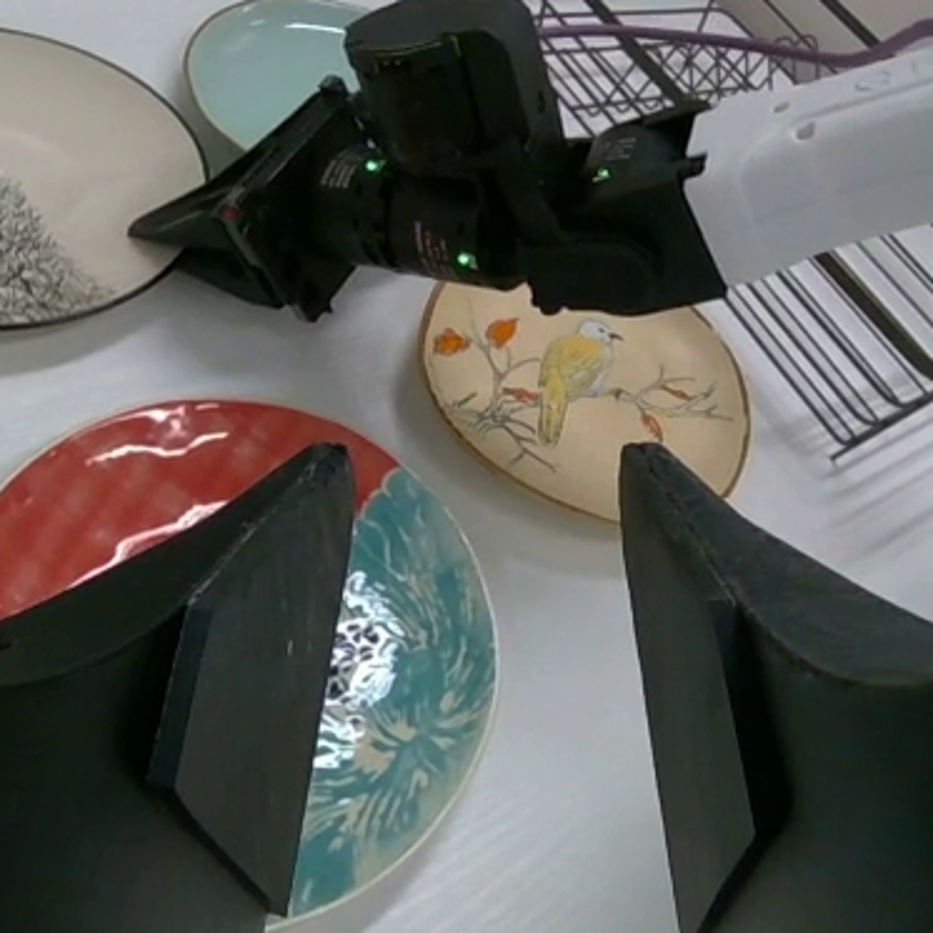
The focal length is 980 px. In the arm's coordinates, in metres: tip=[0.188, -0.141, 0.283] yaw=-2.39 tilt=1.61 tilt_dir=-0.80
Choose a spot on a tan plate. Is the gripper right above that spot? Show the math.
Tan plate: at (576, 388)
Where the gripper would land: (230, 883)
Gap right in the picture ≈ 0.138 m
Gap up in the picture ≈ 0.259 m
Picture right, in the arm's axes = (cos(yaw), sin(yaw)) = (cos(-2.39), sin(-2.39)) = (-0.731, -0.683)
Picture up, in the arm's axes = (-sin(yaw), cos(yaw)) = (0.683, -0.731)
Move = gap right × picture right + gap up × picture up = 0.138 × (-0.731, -0.683) + 0.259 × (0.683, -0.731) = (0.076, -0.284) m
Goal = tip + move = (0.188, -0.141) + (0.076, -0.284) = (0.264, -0.425) m
Length of the move = √(0.076² + (-0.284)²) = 0.294 m
Lined up (within 0.02 m)? 0.294 ≥ 0.02, so no
